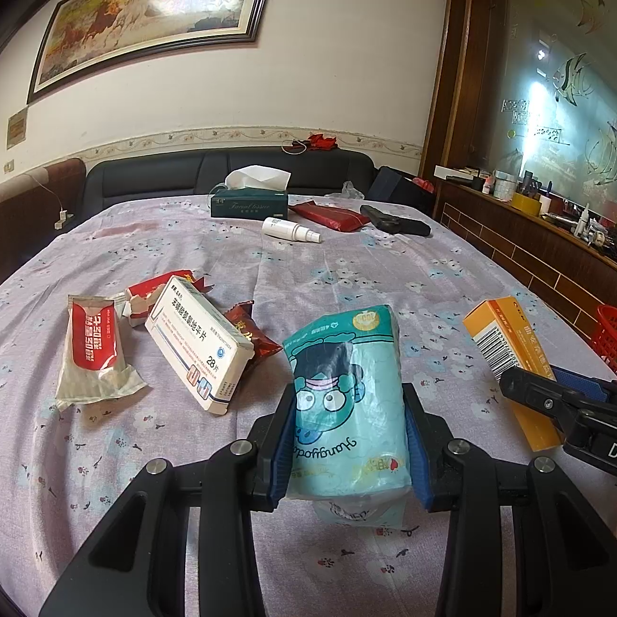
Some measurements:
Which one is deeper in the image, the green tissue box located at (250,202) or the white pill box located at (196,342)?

green tissue box

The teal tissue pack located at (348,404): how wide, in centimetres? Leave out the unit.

4.0

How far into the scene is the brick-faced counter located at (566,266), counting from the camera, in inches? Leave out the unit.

25.9

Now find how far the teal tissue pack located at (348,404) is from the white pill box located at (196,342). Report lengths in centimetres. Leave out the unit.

12.6

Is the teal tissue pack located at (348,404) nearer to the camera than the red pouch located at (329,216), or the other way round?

teal tissue pack

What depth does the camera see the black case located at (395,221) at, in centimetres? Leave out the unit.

55.4

